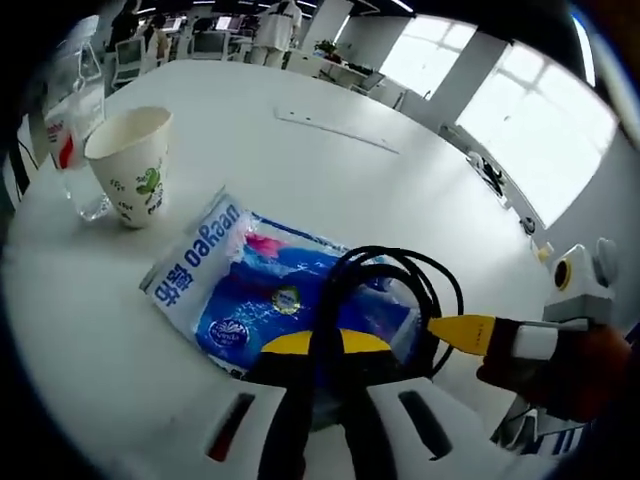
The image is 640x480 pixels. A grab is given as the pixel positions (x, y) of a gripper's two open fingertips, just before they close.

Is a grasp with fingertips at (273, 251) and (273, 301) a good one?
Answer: Yes

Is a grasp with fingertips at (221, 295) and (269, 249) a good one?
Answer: Yes

